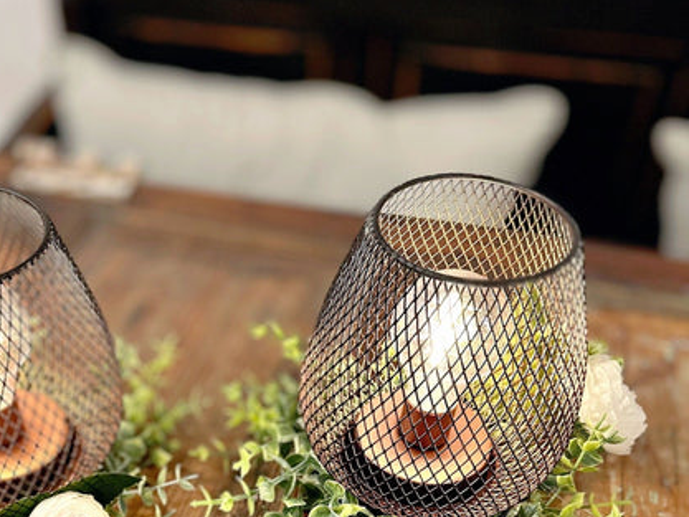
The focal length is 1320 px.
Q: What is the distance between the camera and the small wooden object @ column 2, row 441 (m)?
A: 0.808
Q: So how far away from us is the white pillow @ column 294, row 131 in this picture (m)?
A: 1.356
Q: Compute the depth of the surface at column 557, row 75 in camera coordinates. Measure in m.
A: 1.490
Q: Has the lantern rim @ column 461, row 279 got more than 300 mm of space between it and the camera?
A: yes
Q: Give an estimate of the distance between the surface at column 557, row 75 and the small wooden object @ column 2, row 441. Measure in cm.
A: 94.1
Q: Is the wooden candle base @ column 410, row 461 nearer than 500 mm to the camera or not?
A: no
